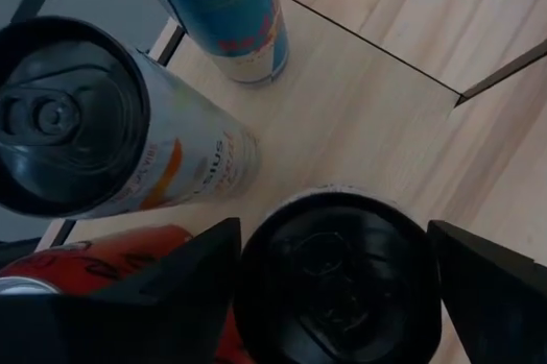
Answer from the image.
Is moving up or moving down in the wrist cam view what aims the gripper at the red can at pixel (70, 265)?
For pointing at the red can at pixel (70, 265), the required shift in the wrist image is down.
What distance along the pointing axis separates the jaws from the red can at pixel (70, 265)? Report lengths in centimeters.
Ignoring sideways offset, the red can at pixel (70, 265) is ahead of the fingertips along the tool axis by 1.7 centimetres.
